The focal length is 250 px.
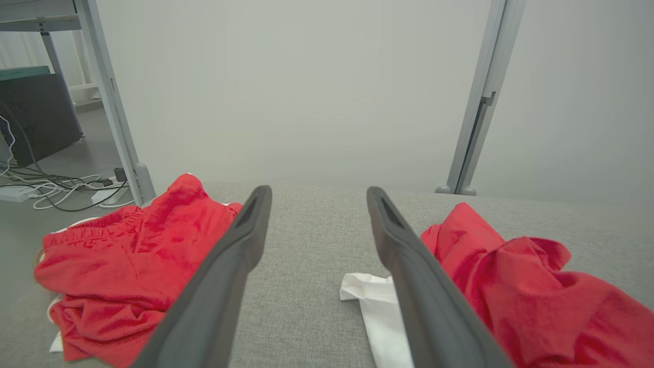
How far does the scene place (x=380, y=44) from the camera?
0.58 m

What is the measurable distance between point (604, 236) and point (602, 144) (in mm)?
474

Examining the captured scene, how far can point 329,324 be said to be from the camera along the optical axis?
20.8 centimetres

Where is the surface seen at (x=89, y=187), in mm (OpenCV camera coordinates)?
(-1085, 39, 1105)

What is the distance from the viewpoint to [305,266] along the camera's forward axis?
0.27m

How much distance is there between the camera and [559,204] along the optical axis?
0.41m

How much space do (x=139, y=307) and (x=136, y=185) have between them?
0.87 metres

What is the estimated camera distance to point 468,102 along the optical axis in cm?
61.1

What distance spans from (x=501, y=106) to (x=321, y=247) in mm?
596

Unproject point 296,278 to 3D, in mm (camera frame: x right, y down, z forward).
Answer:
(-30, 101, 251)

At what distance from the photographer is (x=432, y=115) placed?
635 mm

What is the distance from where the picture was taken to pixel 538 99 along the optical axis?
22.95 inches

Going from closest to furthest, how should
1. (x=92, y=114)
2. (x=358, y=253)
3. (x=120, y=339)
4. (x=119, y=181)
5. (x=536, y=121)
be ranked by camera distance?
(x=120, y=339) < (x=358, y=253) < (x=536, y=121) < (x=119, y=181) < (x=92, y=114)

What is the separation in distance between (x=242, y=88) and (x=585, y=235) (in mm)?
740

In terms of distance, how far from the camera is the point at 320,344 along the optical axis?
0.19m

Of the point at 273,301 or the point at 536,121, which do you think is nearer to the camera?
the point at 273,301

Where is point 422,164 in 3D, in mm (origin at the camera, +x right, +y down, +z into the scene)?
(269, -39, 695)

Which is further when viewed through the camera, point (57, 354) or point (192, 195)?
point (192, 195)

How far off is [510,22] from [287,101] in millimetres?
545

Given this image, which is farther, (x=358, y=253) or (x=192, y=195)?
(x=192, y=195)

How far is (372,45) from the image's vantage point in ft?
1.91

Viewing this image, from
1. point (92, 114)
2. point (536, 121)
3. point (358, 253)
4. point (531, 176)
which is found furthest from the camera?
point (92, 114)

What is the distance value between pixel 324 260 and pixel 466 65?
57.2cm
